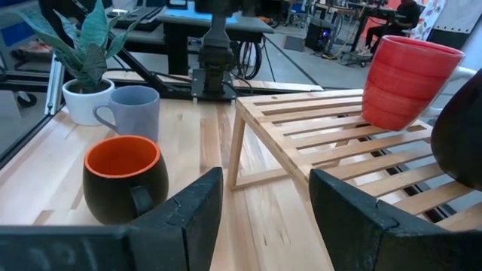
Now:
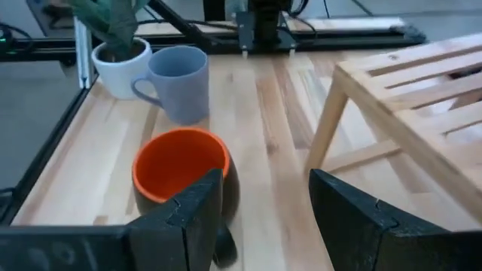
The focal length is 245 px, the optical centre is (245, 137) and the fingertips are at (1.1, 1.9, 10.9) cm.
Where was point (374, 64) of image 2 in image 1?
[260, 99]
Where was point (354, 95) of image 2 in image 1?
[245, 118]
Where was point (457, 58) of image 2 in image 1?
[315, 101]
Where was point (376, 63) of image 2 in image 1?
[262, 99]
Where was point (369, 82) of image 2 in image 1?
[252, 108]
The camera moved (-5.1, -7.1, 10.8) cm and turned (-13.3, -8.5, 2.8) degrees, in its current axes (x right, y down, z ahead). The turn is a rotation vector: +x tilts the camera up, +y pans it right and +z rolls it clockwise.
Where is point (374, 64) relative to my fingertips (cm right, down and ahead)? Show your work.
Same point in image 1: (260, 99)
Lens distortion: small
Without the rotation = (260, 99) rotated by (13.3, 8.5, -2.8) degrees = (296, 34)
Disparity in x = 296 - 374 = -78 px
Pixels from centre = 296 - 245 = 51 px
Depth = (focal length · move right - pixels from centre · move ahead) / disparity = (245 · (-5.1) - 51 · 10.8) / (-78) = (-1249.5 - 550.8) / (-78) = -1800.3 / (-78) = 23.1 cm
Right of the camera ≈ 12.3 cm
Down from the camera ≈ -7.0 cm
Offset = (right, down, depth) - fingertips = (12.3, -7.0, 23.1) - (1.1, 1.9, 10.9) = (11.2, -8.9, 12.2) cm
Would closing now pinch that exact spot? no
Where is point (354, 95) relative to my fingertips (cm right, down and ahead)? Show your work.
Same point in image 1: (245, 118)
Lens distortion: small
Without the rotation = (245, 118) rotated by (13.3, 8.5, -2.8) degrees = (280, 57)
Disparity in x = 280 - 354 = -74 px
Pixels from centre = 280 - 245 = 35 px
Depth = (focal length · move right - pixels from centre · move ahead) / disparity = (245 · (-5.1) - 35 · 10.8) / (-74) = (-1249.5 - 378) / (-74) = -1627.5 / (-74) = 22.0 cm
Right of the camera = (x - centre x) · depth / focal length = (354 - 245) · 22.0 / 245 = 9.8 cm
Down from the camera = (y - centre y) · depth / focal length = (95 - 137) · 22.0 / 245 = -3.8 cm
Offset = (right, down, depth) - fingertips = (9.8, -3.8, 22.0) - (1.1, 1.9, 10.9) = (8.7, -5.7, 11.1) cm
Would closing now pinch that exact spot? no
